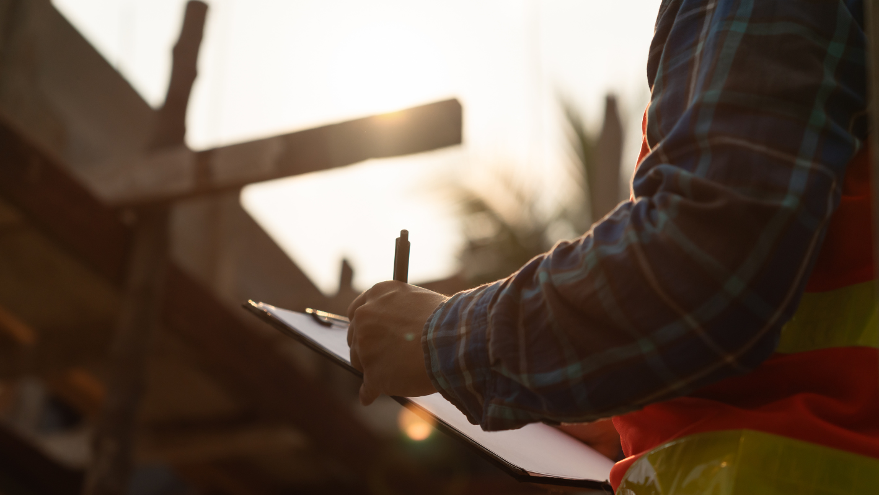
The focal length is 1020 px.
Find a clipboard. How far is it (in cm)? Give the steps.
Pixel: (499, 448)
Edges: (246, 303), (610, 490)
Size in pixels = √((610 − 246)² + (490 − 303)²) = 409 px
True size ≈ 33.1 cm
Distance = focal length × true size ÷ size in pixels = 1020 × 33.1 ÷ 409 = 82.5 cm
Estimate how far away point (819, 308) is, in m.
0.658
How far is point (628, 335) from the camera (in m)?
0.624
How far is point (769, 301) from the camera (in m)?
0.607
